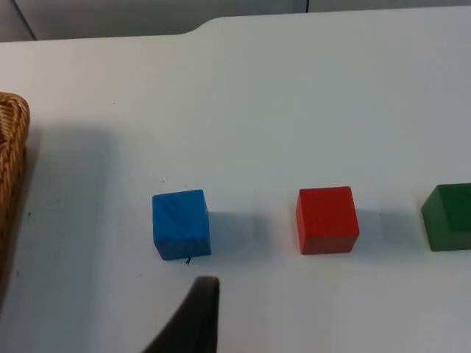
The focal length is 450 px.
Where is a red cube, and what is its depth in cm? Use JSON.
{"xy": [327, 218], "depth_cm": 39.7}
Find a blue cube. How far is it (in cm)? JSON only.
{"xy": [181, 225], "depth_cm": 40.1}
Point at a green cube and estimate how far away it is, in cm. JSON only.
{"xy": [449, 217], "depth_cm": 39.4}
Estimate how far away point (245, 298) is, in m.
0.415
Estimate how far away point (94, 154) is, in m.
0.503
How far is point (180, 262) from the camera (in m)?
0.436
